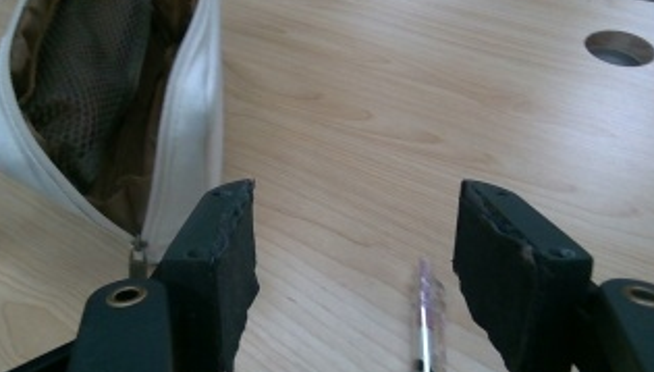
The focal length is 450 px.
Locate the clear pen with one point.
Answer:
[426, 337]

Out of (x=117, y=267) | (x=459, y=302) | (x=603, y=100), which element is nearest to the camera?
(x=459, y=302)

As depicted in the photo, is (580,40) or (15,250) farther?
(580,40)

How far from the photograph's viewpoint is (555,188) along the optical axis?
26.7 centimetres

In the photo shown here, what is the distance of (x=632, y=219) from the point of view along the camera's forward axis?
0.251 meters

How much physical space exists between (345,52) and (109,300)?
32.6 cm

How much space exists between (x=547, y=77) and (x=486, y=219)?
29.1cm

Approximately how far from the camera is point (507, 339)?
0.080m

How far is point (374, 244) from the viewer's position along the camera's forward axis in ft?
0.811

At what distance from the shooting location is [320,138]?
0.302m

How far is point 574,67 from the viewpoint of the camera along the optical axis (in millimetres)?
340

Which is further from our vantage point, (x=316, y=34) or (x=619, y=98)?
(x=316, y=34)

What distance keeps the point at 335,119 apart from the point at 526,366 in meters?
0.251

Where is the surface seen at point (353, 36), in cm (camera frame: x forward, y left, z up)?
(38.0, -2.3, 12.6)

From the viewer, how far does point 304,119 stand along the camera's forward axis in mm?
315

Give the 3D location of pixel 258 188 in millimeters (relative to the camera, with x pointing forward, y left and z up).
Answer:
(276, 42, -1)

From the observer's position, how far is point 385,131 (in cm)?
30.4

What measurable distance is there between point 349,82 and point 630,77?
0.668 ft
